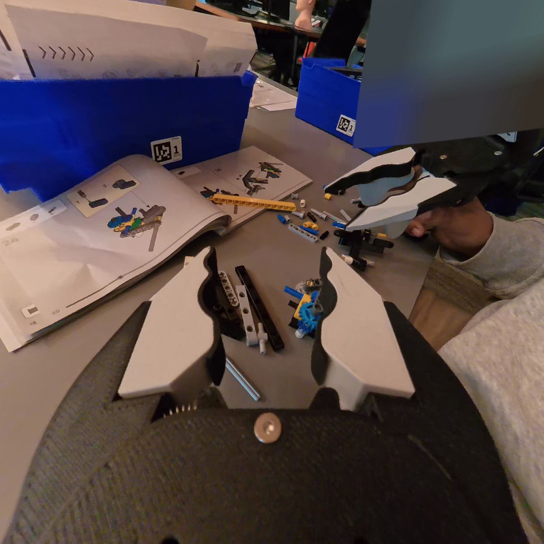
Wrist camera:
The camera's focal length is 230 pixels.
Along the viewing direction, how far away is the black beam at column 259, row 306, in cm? The depth is 19.4cm.
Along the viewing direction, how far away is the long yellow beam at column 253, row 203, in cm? The depth is 28.3cm.
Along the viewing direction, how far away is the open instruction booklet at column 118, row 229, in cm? The depth is 20.6cm.
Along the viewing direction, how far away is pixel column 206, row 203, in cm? The depth is 23.1cm.
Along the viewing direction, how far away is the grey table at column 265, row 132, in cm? The depth is 44.9cm.
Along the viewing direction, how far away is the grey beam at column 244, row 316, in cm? The depth is 18.5cm.
